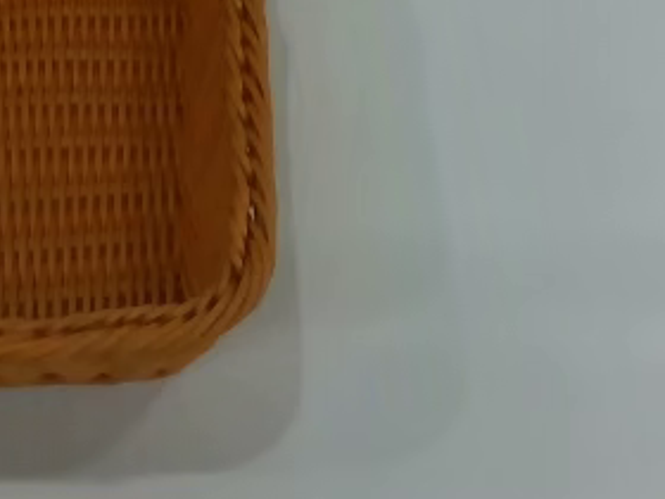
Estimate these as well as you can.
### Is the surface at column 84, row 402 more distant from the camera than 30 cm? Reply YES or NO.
YES

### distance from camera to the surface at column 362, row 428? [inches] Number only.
20.3

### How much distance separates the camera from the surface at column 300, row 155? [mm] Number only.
576

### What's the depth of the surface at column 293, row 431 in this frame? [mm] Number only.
516

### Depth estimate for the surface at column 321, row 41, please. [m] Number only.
0.606

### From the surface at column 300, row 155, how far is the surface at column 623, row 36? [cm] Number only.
14.3

